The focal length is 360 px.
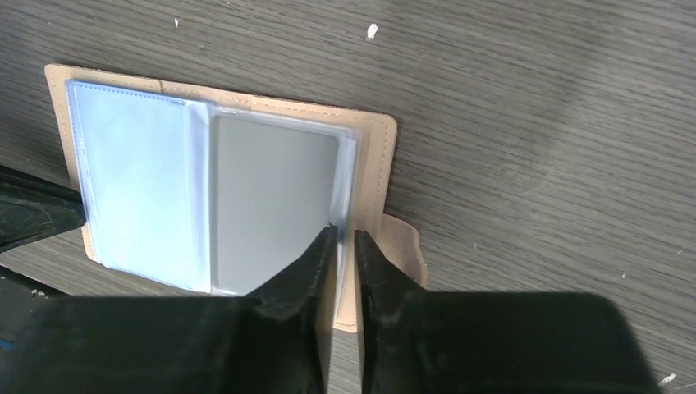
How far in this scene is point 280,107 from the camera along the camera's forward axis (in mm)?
143

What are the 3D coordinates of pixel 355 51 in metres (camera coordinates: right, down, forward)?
(0.002, -0.054, 0.131)

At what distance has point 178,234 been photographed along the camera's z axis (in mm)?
170

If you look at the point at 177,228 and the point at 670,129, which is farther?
the point at 177,228

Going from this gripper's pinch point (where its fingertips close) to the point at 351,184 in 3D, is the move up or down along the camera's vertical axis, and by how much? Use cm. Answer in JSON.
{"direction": "up", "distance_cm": 2.3}

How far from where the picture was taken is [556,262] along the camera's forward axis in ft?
0.463

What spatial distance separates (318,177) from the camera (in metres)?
0.148

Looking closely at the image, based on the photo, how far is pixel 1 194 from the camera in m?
0.146

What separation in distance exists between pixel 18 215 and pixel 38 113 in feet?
0.179

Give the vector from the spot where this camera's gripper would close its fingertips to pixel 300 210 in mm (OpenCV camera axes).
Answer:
(-18, -12, 5)

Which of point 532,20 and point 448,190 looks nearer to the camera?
point 532,20

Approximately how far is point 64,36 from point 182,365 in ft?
0.622

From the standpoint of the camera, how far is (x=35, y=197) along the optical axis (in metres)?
0.157

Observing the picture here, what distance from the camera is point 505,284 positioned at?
0.489ft

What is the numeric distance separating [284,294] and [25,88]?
18.5cm

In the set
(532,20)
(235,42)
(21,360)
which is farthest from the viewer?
(235,42)

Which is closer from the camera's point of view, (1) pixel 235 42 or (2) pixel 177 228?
(1) pixel 235 42

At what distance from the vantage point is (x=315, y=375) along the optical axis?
0.269ft

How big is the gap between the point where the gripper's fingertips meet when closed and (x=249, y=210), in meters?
0.045

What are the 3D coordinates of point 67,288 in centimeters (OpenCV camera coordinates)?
(-17.3, 5.5, 21.5)

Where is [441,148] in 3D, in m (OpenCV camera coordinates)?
(0.035, -0.019, 0.136)

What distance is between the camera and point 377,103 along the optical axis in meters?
0.136

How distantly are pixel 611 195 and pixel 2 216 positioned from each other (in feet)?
0.800

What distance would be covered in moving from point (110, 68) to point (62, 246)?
0.115 m

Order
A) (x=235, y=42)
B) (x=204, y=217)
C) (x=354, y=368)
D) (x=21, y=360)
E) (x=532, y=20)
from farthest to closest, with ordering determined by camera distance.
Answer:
(x=354, y=368) > (x=204, y=217) > (x=235, y=42) > (x=532, y=20) > (x=21, y=360)

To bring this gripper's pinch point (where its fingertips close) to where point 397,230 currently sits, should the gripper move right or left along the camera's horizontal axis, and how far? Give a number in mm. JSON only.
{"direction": "right", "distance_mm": 23}

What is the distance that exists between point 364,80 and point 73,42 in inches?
5.22
